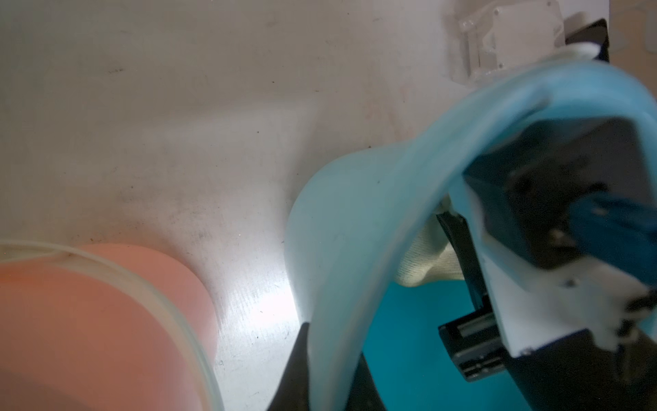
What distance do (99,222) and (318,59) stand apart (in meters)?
0.252

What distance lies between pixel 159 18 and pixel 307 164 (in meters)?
0.175

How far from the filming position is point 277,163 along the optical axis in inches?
9.38

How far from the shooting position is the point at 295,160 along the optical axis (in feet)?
0.795

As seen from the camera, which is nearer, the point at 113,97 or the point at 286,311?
the point at 113,97

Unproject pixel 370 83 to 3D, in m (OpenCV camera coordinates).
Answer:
(0.047, -0.125, 0.253)

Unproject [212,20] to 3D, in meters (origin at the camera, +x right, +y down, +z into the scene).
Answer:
(-0.105, -0.158, 0.210)

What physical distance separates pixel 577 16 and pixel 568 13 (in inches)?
0.68

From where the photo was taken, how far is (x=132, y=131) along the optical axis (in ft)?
0.669

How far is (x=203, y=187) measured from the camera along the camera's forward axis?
0.224 m

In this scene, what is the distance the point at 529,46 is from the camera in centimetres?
25.4

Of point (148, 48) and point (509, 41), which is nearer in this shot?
point (148, 48)

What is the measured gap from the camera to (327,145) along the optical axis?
24.9cm

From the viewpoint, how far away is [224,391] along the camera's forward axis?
0.838 feet

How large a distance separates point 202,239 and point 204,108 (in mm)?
120

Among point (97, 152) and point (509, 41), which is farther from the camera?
point (509, 41)

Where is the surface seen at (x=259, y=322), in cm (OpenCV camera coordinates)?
(-7.6, 12.4, 25.7)

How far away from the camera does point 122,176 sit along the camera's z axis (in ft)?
0.676

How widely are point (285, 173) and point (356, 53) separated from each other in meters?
0.143

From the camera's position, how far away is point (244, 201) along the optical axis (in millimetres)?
235

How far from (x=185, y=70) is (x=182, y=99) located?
24mm
